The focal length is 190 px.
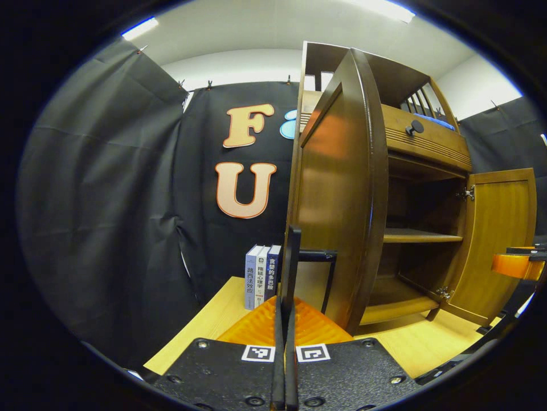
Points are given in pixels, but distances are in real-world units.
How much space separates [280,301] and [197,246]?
1.00 metres

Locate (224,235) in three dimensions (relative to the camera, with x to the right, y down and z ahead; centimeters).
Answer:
(-26.7, 18.4, 95.8)

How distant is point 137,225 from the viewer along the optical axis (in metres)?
0.68

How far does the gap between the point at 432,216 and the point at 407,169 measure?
26.9 cm

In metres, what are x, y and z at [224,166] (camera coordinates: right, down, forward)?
(-0.263, -0.237, 0.934)

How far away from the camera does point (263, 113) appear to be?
913mm

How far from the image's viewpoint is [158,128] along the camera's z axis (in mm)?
762

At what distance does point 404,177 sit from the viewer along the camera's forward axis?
62.9cm

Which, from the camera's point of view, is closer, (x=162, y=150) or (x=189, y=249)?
(x=162, y=150)

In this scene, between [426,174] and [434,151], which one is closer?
[434,151]

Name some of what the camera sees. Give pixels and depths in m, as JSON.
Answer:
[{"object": "shoe cabinet", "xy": [423, 143], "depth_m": 0.327}, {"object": "table", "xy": [213, 322], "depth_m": 0.436}, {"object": "thin dark upright bar", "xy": [293, 257], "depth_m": 0.110}]

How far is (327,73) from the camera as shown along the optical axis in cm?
43.7

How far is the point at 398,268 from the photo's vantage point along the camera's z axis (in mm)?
679

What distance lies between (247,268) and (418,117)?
0.76 metres

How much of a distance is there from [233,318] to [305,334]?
553 mm

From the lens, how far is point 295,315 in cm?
10.0

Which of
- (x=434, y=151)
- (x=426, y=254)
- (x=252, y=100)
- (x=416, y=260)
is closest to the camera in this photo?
(x=434, y=151)

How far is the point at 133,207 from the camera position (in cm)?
65.3
